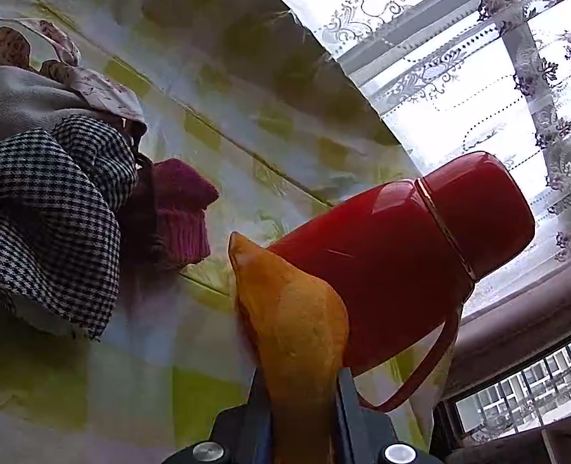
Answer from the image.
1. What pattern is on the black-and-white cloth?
Houndstooth or small checks
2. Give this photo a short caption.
Robot gripper at a cluttered table by a window
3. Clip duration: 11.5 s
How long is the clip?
11.5 s
4. Is the grey cloth at pixel (16, 99) at less than 20 inches from the camera? Yes or no?
yes
5. Check whether the distance from the camera to the point at (89, 422) exceeds 5 inches. Yes or no?
yes
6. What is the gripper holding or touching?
It seems to be holding a soft-looking orange item.
7. Estimate depth: the houndstooth cloth bag at pixel (48, 219). [inches] No need to be exact. Tell me briefly.
Roughly 6 inches.
